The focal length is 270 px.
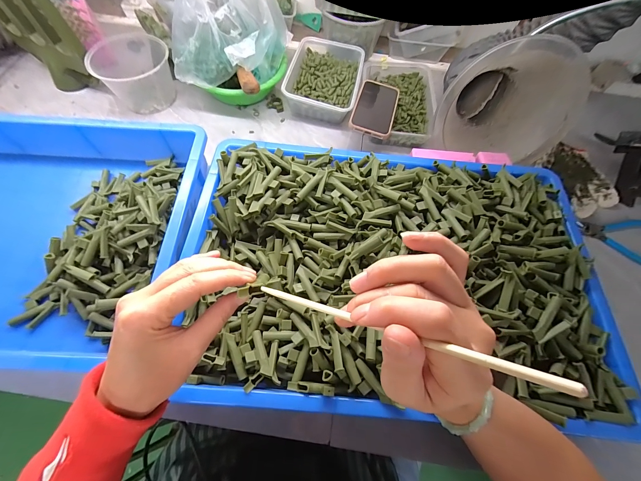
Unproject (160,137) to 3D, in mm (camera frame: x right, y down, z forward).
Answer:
(-279, -179, 470)

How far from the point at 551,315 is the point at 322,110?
0.51 metres

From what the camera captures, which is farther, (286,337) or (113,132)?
(113,132)

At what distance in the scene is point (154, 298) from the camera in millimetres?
194

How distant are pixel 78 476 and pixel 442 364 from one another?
0.850 ft

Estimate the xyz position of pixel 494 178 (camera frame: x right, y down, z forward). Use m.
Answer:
(0.281, -0.100, 0.437)

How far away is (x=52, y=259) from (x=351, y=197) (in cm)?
43.3

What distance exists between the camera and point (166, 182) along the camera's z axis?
0.47 meters

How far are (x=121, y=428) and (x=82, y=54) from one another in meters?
0.66

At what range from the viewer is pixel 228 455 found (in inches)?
16.72

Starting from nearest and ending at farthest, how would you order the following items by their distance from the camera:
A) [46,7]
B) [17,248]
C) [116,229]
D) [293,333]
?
[293,333], [116,229], [46,7], [17,248]

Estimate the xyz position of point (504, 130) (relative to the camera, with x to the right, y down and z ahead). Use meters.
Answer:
(0.367, -0.219, 0.538)

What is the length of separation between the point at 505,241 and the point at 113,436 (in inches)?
18.13

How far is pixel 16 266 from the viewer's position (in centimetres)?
59.2

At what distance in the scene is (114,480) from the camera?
0.22 meters

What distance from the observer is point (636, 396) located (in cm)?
30.9

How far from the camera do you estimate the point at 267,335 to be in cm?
32.3

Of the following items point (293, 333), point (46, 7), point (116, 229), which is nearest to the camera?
point (293, 333)

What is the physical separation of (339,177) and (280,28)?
1.268ft

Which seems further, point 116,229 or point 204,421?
point 116,229

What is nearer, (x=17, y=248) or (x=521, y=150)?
(x=521, y=150)

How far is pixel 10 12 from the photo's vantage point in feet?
1.65

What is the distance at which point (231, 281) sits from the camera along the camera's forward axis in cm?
21.8
